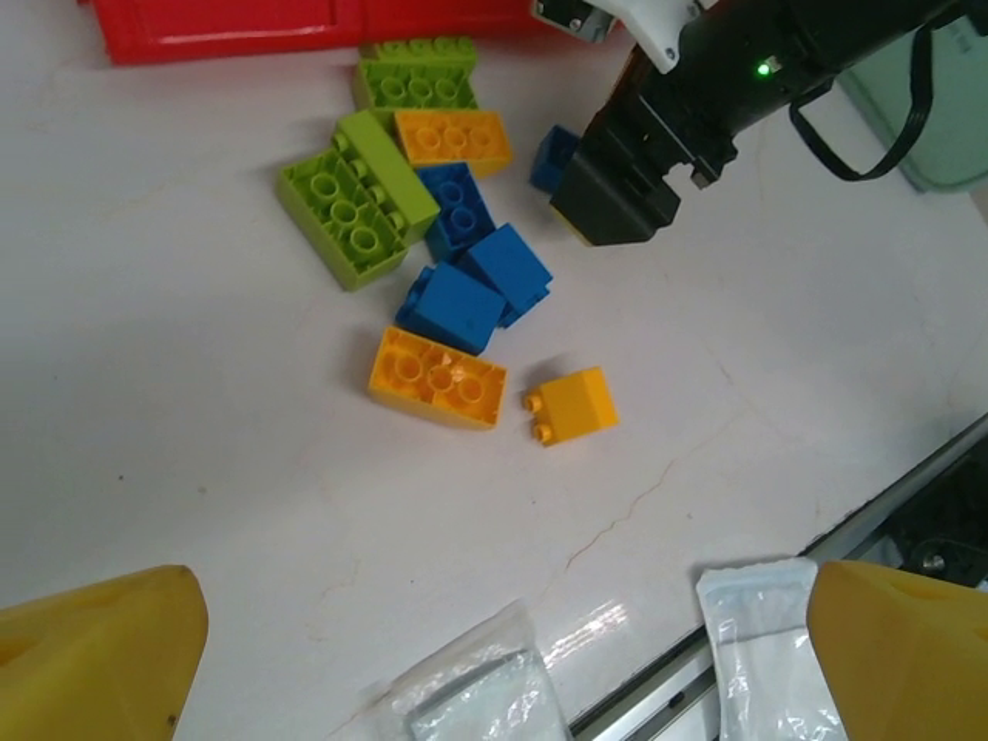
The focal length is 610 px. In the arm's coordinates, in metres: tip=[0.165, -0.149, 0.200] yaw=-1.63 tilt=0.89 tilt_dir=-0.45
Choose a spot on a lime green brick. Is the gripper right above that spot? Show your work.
Lime green brick: pixel (355, 238)
Going straight down, the gripper lands at: (314, 593)
Gap right in the image ≈ 0.001 m
Gap up in the image ≈ 0.162 m
Image right, in the arm's axes = (cos(yaw), sin(yaw)) = (cos(-1.63), sin(-1.63)) = (-0.059, -0.998)
Image up, in the arm's axes = (-sin(yaw), cos(yaw)) = (0.998, -0.059)
Move = gap right × image right + gap up × image up = 0.001 × (-0.059, -0.998) + 0.162 × (0.998, -0.059) = (0.162, -0.011) m
Goal = tip + move = (0.165, -0.149) + (0.162, -0.011) = (0.327, -0.160) m
Distance to move = √(0.162² + (-0.011)²) = 0.162 m
Lined up (within 0.02 m)? 0.162 ≥ 0.02, so no
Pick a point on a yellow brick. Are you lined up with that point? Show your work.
Yellow brick: pixel (571, 408)
Going straight down, the gripper lands at: (314, 593)
Gap right in the image ≈ 0.115 m
Gap up in the image ≈ 0.087 m
Image right, in the arm's axes = (cos(yaw), sin(yaw)) = (cos(-1.63), sin(-1.63)) = (-0.059, -0.998)
Image up, in the arm's axes = (-sin(yaw), cos(yaw)) = (0.998, -0.059)
Move = gap right × image right + gap up × image up = 0.115 × (-0.059, -0.998) + 0.087 × (0.998, -0.059) = (0.080, -0.120) m
Goal = tip + move = (0.165, -0.149) + (0.080, -0.120) = (0.245, -0.269) m
Distance to move = √(0.080² + (-0.120)²) = 0.144 m
Lined up (within 0.02 m)? 0.144 ≥ 0.02, so no
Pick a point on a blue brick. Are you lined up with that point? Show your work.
Blue brick: pixel (451, 307)
Going straight down, the gripper lands at: (314, 593)
Gap right in the image ≈ 0.046 m
Gap up in the image ≈ 0.126 m
Image right, in the arm's axes = (cos(yaw), sin(yaw)) = (cos(-1.63), sin(-1.63)) = (-0.059, -0.998)
Image up, in the arm's axes = (-sin(yaw), cos(yaw)) = (0.998, -0.059)
Move = gap right × image right + gap up × image up = 0.046 × (-0.059, -0.998) + 0.126 × (0.998, -0.059) = (0.123, -0.053) m
Goal = tip + move = (0.165, -0.149) + (0.123, -0.053) = (0.288, -0.202) m
Distance to move = √(0.123² + (-0.053)²) = 0.134 m
Lined up (within 0.02 m)? 0.134 ≥ 0.02, so no
